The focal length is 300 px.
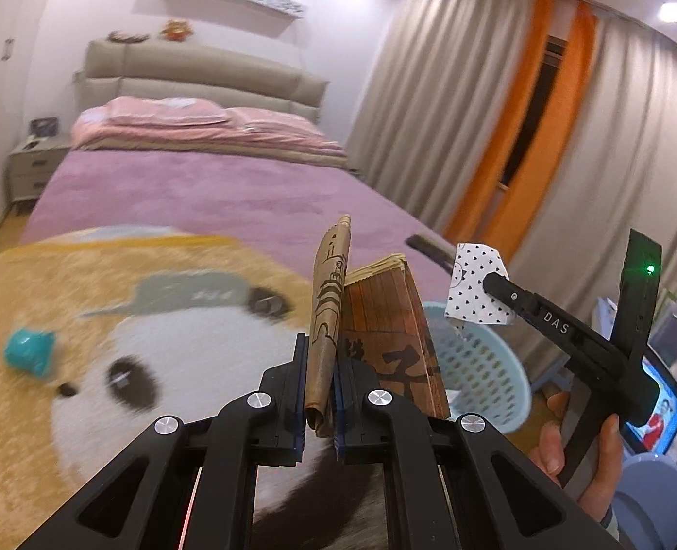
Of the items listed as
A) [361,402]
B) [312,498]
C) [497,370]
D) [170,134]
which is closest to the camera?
[361,402]

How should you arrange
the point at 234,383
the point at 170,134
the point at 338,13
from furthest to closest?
1. the point at 338,13
2. the point at 170,134
3. the point at 234,383

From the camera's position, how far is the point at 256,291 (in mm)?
335

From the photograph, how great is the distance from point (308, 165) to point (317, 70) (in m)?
1.118

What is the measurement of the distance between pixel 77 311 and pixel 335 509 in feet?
0.953

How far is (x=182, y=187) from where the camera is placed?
930 mm

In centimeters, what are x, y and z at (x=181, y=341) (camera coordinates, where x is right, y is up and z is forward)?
(-14.3, -6.2, 24.3)

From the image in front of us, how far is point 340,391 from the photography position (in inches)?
3.29

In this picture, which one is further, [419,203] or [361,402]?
[419,203]

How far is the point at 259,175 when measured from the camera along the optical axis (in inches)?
50.89

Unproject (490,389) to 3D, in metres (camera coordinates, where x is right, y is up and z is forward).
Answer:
(0.286, -0.213, 0.479)

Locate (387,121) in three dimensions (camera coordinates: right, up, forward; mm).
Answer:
(427, 1281, 2244)

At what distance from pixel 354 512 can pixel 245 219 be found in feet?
2.796

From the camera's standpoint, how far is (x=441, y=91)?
5.900 ft

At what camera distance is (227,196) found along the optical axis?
0.985 m

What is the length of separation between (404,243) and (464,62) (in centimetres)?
162.4

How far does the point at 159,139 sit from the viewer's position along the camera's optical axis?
3.764 feet

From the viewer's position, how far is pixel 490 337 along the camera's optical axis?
50.3cm

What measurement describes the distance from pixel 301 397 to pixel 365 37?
118.62 inches

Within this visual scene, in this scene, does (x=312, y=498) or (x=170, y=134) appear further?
(x=170, y=134)

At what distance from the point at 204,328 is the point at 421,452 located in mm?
257

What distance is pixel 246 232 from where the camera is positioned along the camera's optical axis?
82.1 centimetres
